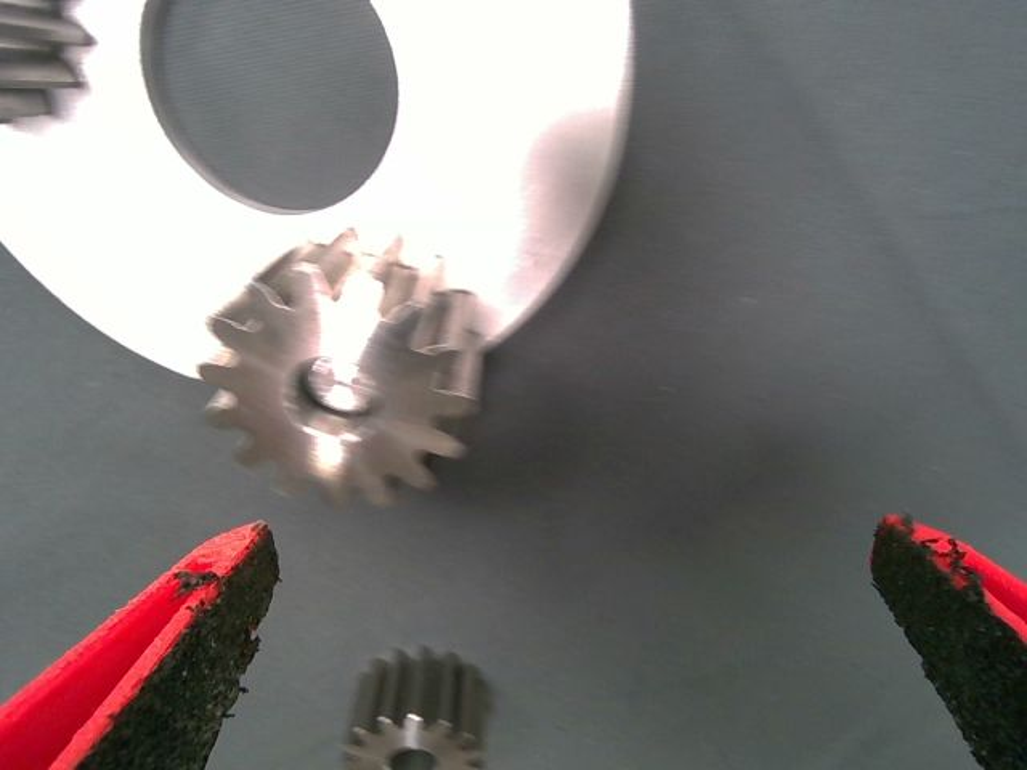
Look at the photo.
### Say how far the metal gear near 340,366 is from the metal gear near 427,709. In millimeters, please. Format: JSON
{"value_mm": 119}

